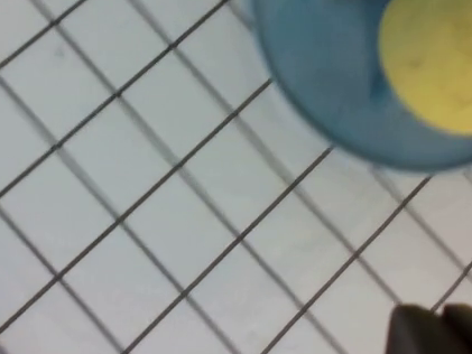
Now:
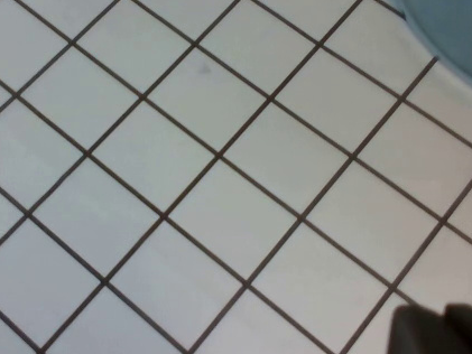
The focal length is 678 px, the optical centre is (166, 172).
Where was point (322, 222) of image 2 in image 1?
[137, 226]
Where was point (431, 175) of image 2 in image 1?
[245, 194]
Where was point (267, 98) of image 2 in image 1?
[114, 93]
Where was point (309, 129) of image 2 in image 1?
[146, 133]
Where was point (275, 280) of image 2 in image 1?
[84, 275]
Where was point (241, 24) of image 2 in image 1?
[103, 9]
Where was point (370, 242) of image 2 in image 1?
[179, 250]
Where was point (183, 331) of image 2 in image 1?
out of view
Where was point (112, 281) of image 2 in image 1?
out of view
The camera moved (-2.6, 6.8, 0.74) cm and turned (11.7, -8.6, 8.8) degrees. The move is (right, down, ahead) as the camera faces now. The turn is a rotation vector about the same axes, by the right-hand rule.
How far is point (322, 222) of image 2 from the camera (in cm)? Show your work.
Match in image 1: (137, 226)
Lens distortion: small
With the camera's turn undone = (137, 226) rotated by (-11.7, 8.6, -8.8) degrees = (260, 366)
Parallax in y = 366 - 222 = 144 px
Pixels from centre = 366 - 172 = 194 px
Depth = (focal length * move down - pixels from centre * move ahead) / parallax = (678 * 6.8 - 194 * 0.74) / 144 = (4610.4 - 143.56) / 144 = 4466.84 / 144 = 31.0 cm
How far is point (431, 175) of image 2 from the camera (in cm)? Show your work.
Match in image 1: (245, 194)
Lens distortion: small
With the camera's turn undone = (245, 194) rotated by (-11.7, 8.6, -8.8) degrees = (368, 317)
Parallax in y = 317 - 175 = 142 px
Pixels from centre = 317 - 172 = 145 px
Depth = (focal length * move down - pixels from centre * move ahead) / parallax = (678 * 6.8 - 145 * 0.74) / 142 = (4610.4 - 107.3) / 142 = 4503.1 / 142 = 31.7 cm
